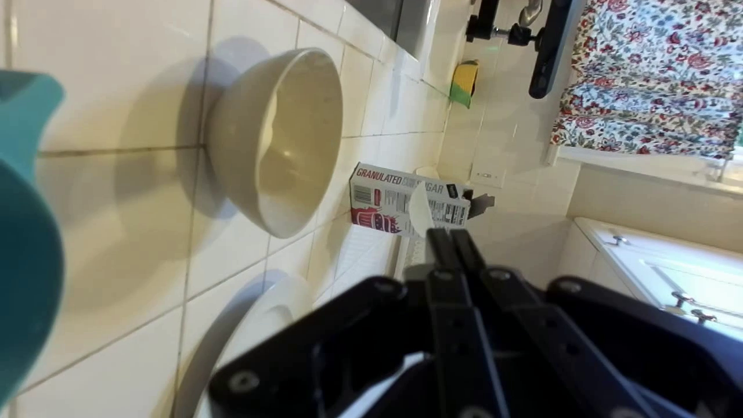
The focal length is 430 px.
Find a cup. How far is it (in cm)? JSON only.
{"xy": [29, 255], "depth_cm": 12.4}
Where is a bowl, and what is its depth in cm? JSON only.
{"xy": [241, 133], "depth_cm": 23.2}
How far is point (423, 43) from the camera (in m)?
0.82
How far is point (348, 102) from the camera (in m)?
0.51
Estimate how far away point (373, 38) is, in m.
0.54
